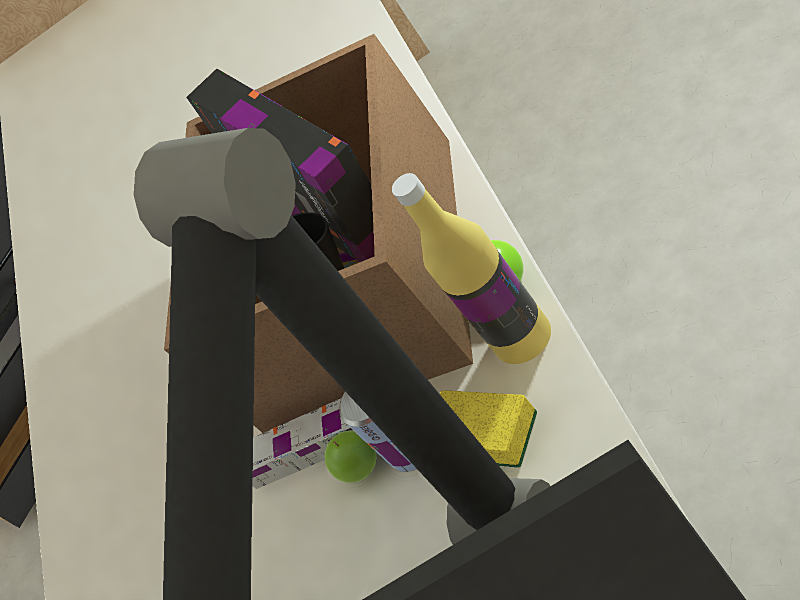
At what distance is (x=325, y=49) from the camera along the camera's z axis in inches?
78.46

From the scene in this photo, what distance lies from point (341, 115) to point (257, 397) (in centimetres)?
42.0

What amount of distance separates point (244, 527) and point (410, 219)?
2.223 ft

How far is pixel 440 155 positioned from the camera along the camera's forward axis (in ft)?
5.378

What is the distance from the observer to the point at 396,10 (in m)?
2.778

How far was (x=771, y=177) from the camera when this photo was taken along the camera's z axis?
7.105 feet

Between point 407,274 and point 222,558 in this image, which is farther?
point 407,274

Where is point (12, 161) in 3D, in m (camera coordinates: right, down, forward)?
(-0.752, -0.269, 2.305)

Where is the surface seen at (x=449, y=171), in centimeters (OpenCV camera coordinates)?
(6.9, -17.9, 165.2)

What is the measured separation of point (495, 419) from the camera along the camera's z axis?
52.66 inches

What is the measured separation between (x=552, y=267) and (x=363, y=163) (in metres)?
0.696

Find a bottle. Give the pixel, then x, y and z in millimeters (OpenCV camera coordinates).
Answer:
(475,277), at (82, -25, 1294)

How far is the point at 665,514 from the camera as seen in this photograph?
3.097ft

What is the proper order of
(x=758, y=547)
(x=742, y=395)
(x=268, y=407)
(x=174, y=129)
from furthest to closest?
(x=174, y=129) → (x=742, y=395) → (x=758, y=547) → (x=268, y=407)

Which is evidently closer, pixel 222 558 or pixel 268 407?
pixel 222 558

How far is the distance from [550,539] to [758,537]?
0.992 m

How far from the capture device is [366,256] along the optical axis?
147.3 centimetres

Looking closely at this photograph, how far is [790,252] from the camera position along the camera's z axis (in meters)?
2.055
